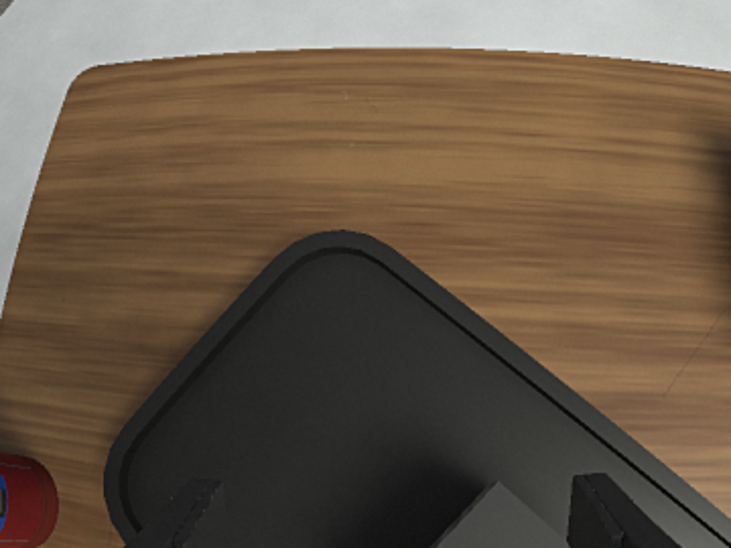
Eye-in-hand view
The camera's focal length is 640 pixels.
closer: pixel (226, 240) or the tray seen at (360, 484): The tray seen at (360, 484).
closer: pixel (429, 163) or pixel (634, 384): Pixel (634, 384).
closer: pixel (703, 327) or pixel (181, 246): Pixel (703, 327).
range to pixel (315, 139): 0.308m.
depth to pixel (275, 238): 0.291m.
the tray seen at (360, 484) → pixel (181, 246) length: 0.140m.
